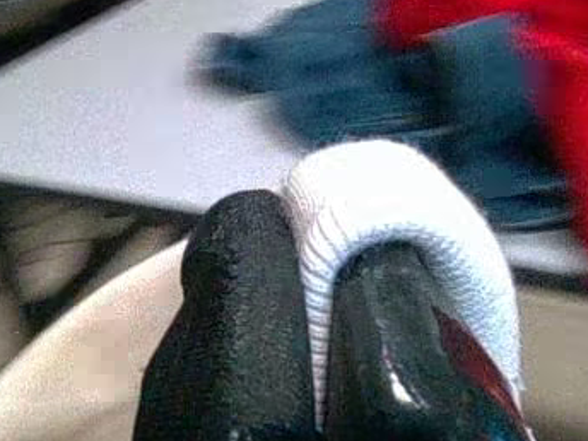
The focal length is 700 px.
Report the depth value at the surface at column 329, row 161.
8.9 cm
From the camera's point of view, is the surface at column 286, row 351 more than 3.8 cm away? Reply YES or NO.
YES
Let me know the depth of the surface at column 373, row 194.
8.0 cm
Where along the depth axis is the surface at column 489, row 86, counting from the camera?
34.3 cm
